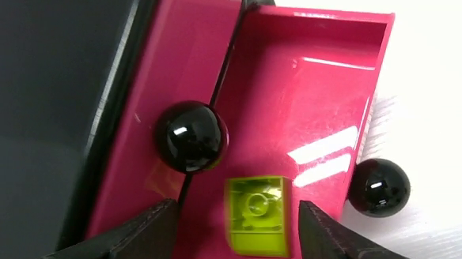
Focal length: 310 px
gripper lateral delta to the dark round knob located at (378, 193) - right 2.8 inches
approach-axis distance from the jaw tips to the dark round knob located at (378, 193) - 0.3 inches
